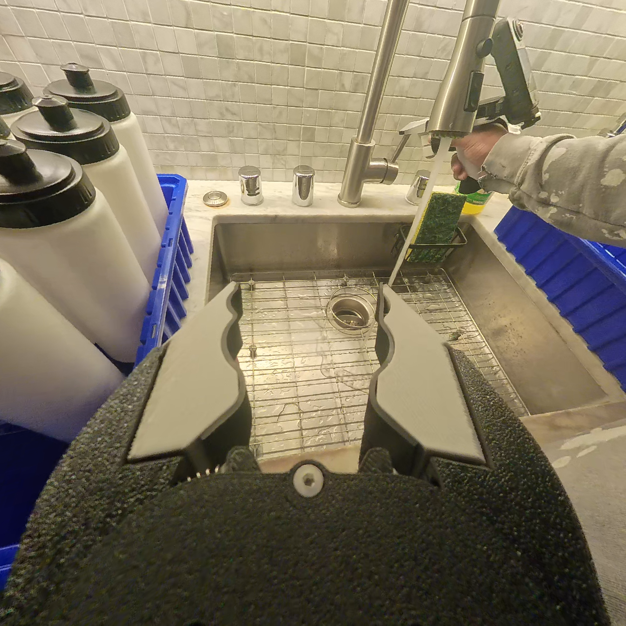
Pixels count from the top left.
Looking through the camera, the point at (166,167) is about 52.8 centimetres away.
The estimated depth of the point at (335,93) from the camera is 47.4 centimetres.
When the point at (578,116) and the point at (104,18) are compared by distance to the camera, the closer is the point at (104,18).
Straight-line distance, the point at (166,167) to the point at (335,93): 35.6 centimetres.
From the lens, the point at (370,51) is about 43.5 centimetres away.
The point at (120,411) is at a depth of 6.9 centimetres.
